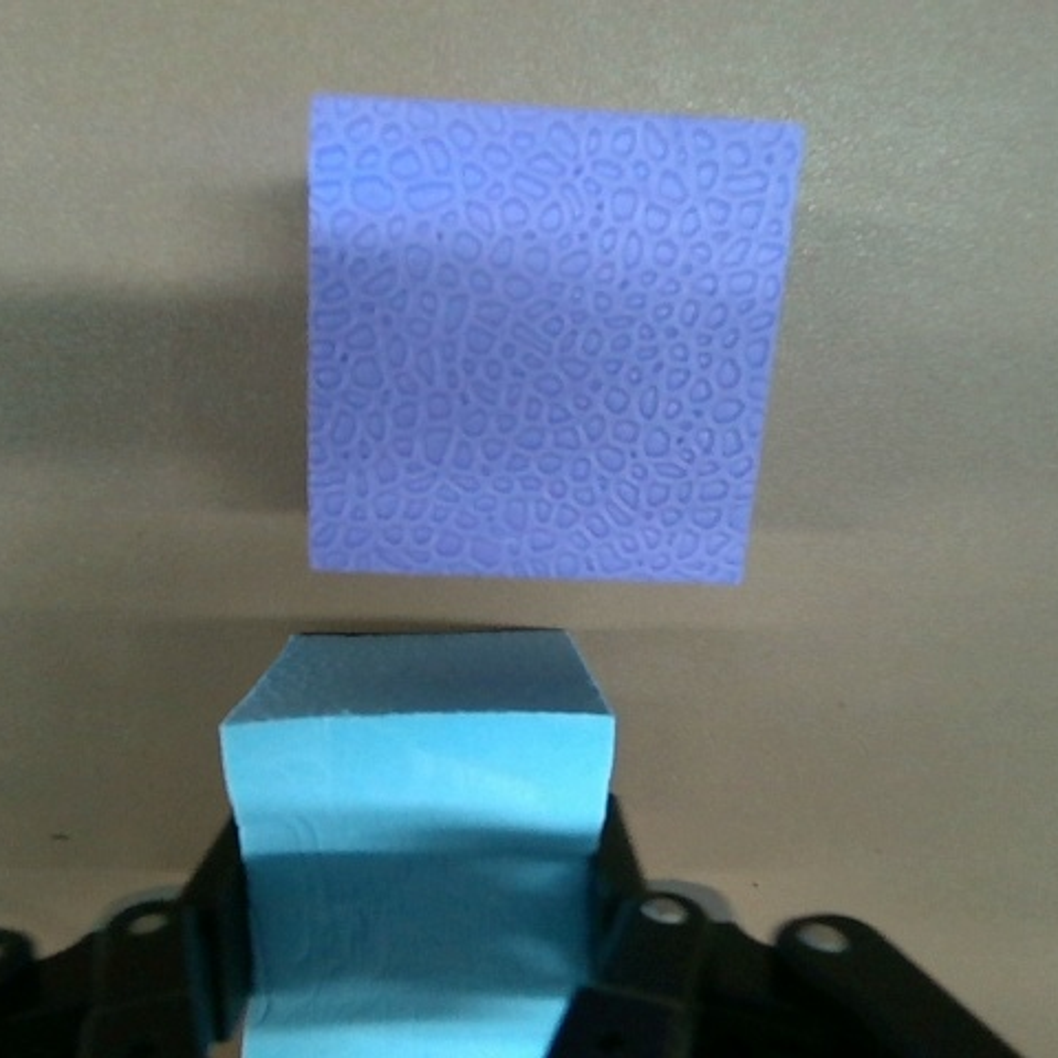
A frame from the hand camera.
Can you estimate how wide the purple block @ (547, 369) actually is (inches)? 2.2 in
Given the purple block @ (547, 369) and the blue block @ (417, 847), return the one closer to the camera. the purple block
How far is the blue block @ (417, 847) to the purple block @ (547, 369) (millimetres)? 74 mm
